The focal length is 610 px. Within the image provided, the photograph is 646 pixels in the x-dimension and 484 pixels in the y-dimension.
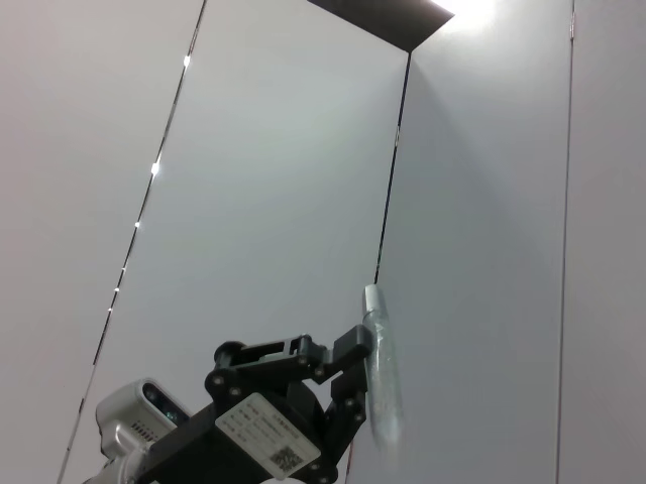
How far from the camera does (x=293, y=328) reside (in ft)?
3.169

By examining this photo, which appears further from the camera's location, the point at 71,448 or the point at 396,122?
the point at 396,122

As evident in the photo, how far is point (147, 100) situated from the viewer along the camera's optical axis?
95.2cm

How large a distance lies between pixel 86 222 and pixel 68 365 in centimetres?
19.8

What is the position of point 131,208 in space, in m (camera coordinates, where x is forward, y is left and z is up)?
(0.899, 0.290, 0.052)

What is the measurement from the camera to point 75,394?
2.646 feet

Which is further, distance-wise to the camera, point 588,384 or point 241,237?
point 241,237

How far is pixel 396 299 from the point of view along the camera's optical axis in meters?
0.988

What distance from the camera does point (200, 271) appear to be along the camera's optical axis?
3.019 feet

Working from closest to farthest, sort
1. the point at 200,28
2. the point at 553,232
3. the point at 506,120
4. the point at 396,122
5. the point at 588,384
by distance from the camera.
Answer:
the point at 588,384 → the point at 553,232 → the point at 506,120 → the point at 200,28 → the point at 396,122

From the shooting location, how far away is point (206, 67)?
1010mm

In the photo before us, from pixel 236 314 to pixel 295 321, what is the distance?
0.097 meters

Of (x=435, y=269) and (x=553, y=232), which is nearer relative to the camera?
(x=553, y=232)

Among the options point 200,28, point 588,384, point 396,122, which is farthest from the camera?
point 396,122

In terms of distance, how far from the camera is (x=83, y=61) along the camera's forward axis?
3.028 ft

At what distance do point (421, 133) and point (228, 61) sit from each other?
0.356 meters

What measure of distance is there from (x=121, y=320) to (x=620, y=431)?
63.0 centimetres

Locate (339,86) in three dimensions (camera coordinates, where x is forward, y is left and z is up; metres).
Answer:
(1.125, -0.018, 0.290)

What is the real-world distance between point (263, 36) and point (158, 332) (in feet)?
1.782

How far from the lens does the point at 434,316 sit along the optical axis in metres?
0.886

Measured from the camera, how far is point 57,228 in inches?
33.34

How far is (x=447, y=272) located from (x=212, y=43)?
54.3 centimetres

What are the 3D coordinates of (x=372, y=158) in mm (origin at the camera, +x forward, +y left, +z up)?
(1121, -79, 156)
